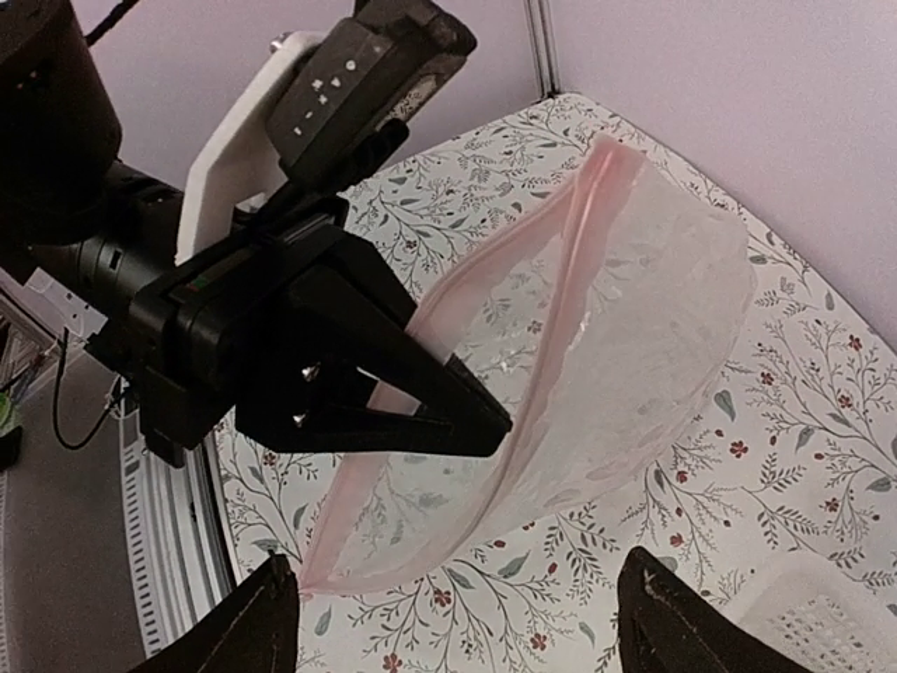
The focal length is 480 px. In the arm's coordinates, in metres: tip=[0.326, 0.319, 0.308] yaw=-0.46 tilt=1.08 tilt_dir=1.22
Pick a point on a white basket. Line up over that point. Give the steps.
White basket: pixel (792, 603)
Spot straight below the gripper: (540, 615)
Error right in the picture ~ 0.211 m
Error up in the picture ~ -0.033 m (measured parallel to the ground, though from here the point appears above the landing spot)
Picture right, in the arm's axes = (cos(yaw), sin(yaw)) = (cos(-0.46), sin(-0.46)) = (0.896, -0.444)
Picture up, in the arm's axes = (-sin(yaw), cos(yaw)) = (0.444, 0.896)
Move = error right * picture right + error up * picture up = 0.211 * (0.896, -0.444) + (-0.033) * (0.444, 0.896) = (0.174, -0.123) m
Target = tip + move = (0.326, 0.319) + (0.174, -0.123) = (0.500, 0.196) m
Length of the move = sqrt(0.174**2 + (-0.123)**2) = 0.213 m
Lined up to begin with (within 0.02 m)? 0.213 >= 0.02, so no
